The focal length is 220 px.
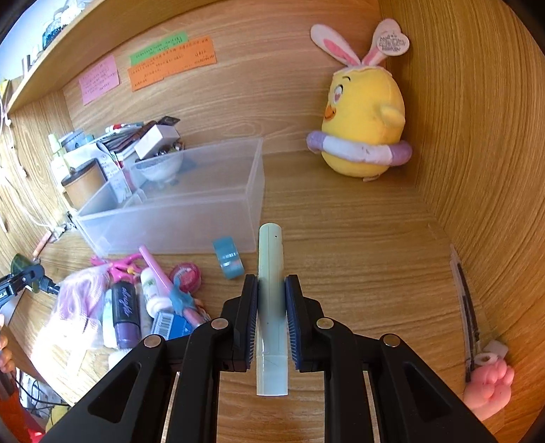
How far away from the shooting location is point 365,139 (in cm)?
24.7

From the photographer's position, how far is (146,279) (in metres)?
0.183

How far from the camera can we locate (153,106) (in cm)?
38.1

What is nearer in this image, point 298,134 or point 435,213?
point 435,213

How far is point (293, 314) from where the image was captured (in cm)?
8.1

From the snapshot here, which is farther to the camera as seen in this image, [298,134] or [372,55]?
[298,134]

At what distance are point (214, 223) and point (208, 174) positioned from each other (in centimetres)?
16.7

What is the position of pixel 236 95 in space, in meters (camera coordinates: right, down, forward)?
(-0.068, -0.246, 0.370)

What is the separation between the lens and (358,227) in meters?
0.241

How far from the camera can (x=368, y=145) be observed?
23.7 centimetres

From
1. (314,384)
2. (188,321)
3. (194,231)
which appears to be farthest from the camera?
(194,231)

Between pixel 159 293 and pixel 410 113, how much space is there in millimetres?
401

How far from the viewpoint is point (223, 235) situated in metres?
0.217

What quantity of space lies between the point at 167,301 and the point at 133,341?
0.050 m

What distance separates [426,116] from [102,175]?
1.854ft

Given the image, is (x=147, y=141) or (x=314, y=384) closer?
(x=314, y=384)

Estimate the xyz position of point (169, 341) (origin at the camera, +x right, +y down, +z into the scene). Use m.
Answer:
(-0.039, 0.045, 0.066)

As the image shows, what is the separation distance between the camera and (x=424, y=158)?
0.247 metres

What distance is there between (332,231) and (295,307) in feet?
0.561

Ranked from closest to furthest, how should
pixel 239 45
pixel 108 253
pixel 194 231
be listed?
pixel 194 231 < pixel 108 253 < pixel 239 45

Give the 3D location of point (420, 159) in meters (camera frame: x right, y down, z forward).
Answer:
(0.219, -0.093, 0.259)

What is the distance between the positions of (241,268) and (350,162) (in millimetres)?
195

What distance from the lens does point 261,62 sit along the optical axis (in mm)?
325
